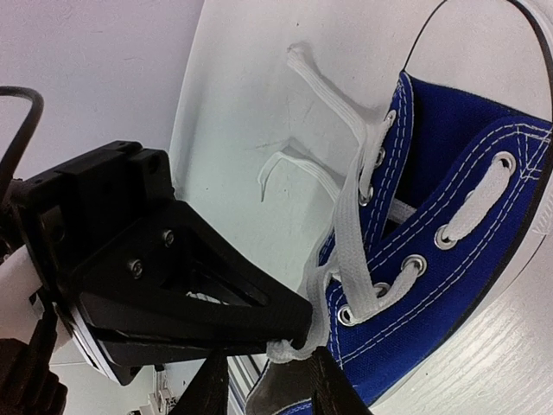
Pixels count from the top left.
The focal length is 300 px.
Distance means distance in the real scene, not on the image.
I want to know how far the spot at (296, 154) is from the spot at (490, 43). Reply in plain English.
Roughly 0.175 m.
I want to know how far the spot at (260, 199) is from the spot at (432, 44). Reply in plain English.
Roughly 0.215 m.
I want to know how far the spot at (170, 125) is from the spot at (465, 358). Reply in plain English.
Roughly 0.615 m.
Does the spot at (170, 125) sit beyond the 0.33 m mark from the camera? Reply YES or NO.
YES.
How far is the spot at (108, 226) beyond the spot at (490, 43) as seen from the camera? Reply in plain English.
Something like 0.035 m.
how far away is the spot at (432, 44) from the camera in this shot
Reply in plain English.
Approximately 0.095 m.
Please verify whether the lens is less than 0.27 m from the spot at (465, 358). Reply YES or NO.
YES.
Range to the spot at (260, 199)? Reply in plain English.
The spot at (260, 199) sits about 0.289 m away.
